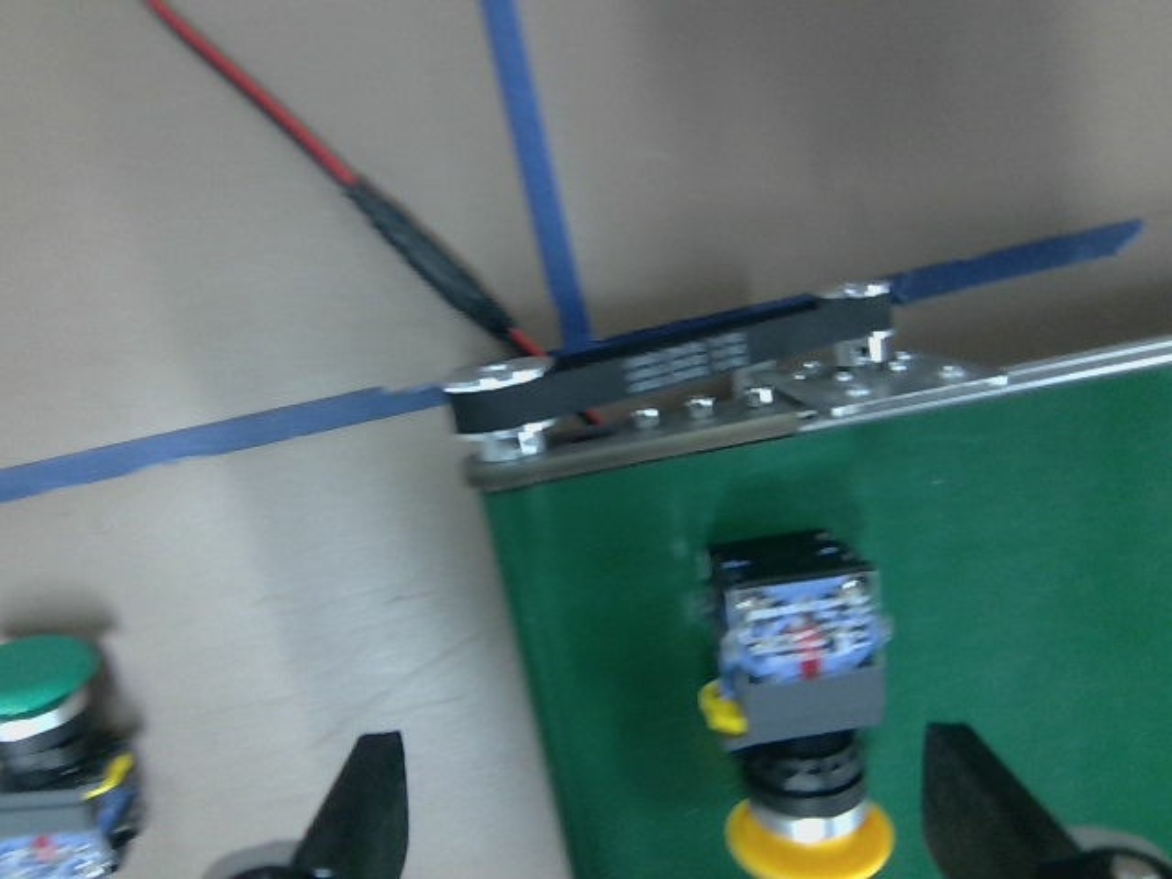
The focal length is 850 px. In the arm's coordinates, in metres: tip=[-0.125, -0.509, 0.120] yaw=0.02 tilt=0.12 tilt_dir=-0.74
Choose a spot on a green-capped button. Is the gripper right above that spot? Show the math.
Green-capped button: pixel (46, 669)
Going straight down, the gripper lands at: (624, 632)
Offset right in the picture ≈ -0.168 m
Offset up in the picture ≈ -0.025 m
Picture right, in the arm's axes = (cos(yaw), sin(yaw)) = (cos(0.02), sin(0.02)) = (1.000, 0.020)
Picture up, in the arm's axes = (-sin(yaw), cos(yaw)) = (-0.020, 1.000)
Move = offset right × picture right + offset up × picture up = -0.168 × (1.000, 0.020) + (-0.025) × (-0.020, 1.000) = (-0.168, -0.028) m
Goal = tip + move = (-0.125, -0.509) + (-0.168, -0.028) = (-0.293, -0.537) m
Length of the move = √((-0.168)² + (-0.028)²) = 0.170 m
Lined up (within 0.02 m)? 0.170 ≥ 0.02, so no
